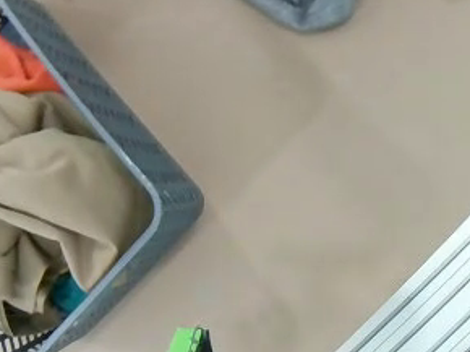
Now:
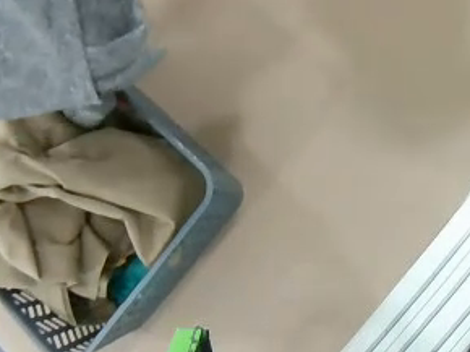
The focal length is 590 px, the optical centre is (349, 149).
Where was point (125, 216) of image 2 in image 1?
[61, 237]
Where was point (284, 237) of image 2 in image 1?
[246, 257]
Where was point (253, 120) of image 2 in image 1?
[222, 123]
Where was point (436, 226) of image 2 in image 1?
[416, 262]
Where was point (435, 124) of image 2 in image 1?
[426, 147]
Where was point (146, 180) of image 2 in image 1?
[89, 197]
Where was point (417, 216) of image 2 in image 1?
[396, 249]
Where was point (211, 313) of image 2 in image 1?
[161, 330]
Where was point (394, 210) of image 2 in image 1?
[371, 240]
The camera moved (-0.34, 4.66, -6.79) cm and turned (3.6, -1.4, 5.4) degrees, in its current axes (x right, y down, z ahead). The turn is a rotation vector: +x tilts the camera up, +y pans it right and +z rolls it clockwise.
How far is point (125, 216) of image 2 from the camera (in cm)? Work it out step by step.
Same point in image 1: (61, 237)
Lens distortion: too large to triangulate
Depth by eye ~ 41.9 cm
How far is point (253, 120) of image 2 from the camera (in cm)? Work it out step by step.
Same point in image 1: (222, 123)
Lens distortion: small
Without the rotation = (222, 123) rotated by (-3.6, 1.4, -5.4) degrees = (237, 171)
Parallax in y = 171 - 120 = 51 px
Pixels from centre = 171 - 149 = 22 px
Depth = (focal length * move down - pixels from centre * move ahead) / parallax = (590 * 4.66 - 22 * (-6.79)) / 51 = (2749.4 - (-149.38)) / 51 = 2898.78 / 51 = 56.8 cm
